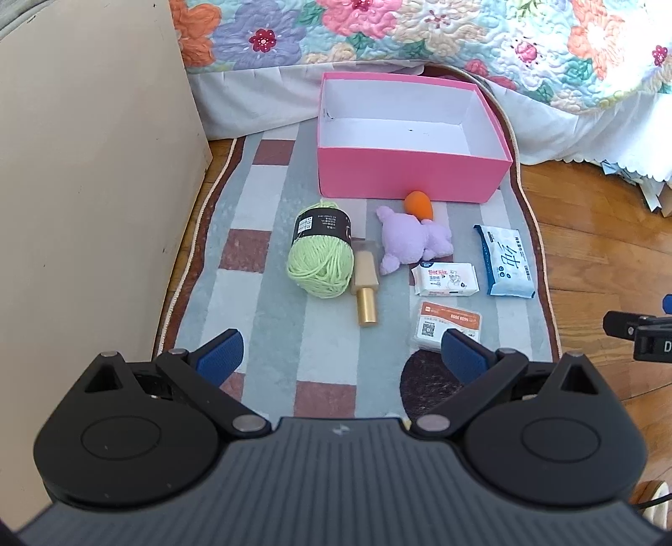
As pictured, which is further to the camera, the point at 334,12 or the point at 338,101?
the point at 338,101

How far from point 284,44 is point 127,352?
1.656 ft

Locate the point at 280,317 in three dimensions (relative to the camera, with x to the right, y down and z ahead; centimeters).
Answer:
(-6.9, 6.8, 37.5)

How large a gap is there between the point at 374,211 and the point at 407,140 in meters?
0.168

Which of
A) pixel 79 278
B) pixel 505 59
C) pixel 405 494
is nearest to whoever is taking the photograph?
pixel 405 494

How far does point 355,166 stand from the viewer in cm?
39.9

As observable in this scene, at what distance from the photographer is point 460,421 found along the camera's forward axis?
5.8 cm

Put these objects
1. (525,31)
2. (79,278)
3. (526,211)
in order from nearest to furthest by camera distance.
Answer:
(79,278)
(525,31)
(526,211)

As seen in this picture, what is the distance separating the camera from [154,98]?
291 mm

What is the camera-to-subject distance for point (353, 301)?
0.387m

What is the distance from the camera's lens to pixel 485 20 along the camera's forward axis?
12.93 inches

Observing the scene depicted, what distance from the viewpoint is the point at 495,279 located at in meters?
0.387

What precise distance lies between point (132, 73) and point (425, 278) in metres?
0.421

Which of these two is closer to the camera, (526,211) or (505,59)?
(505,59)

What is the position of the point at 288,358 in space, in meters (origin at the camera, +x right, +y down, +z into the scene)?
(-0.057, 0.113, 0.350)

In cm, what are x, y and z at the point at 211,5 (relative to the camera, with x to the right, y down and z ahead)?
(-18.3, -37.1, 31.4)

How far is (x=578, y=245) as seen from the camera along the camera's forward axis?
1.479 feet

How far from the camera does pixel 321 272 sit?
0.329 m

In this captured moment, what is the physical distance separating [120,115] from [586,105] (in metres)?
0.675

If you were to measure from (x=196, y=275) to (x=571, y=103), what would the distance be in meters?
0.662

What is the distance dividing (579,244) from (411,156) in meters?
0.373

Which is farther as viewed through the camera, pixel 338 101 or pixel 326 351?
pixel 338 101

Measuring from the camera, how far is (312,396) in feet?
1.083
